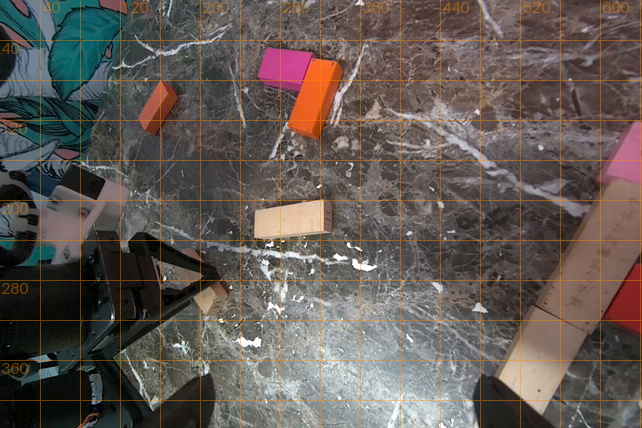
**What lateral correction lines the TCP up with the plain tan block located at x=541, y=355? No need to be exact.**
right: 11 cm

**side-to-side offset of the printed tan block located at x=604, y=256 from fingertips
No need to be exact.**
right: 14 cm

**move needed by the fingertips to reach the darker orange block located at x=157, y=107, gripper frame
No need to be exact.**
left: 24 cm, up: 7 cm, forward: 32 cm

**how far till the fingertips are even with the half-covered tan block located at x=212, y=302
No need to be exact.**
about 15 cm

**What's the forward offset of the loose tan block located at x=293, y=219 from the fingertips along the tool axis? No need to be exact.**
about 15 cm

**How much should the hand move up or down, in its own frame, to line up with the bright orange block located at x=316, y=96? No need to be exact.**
up: 9 cm

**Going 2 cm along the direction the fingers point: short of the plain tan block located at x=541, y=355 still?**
yes

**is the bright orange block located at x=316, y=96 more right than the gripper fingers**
no

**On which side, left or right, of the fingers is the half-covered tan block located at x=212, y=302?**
left

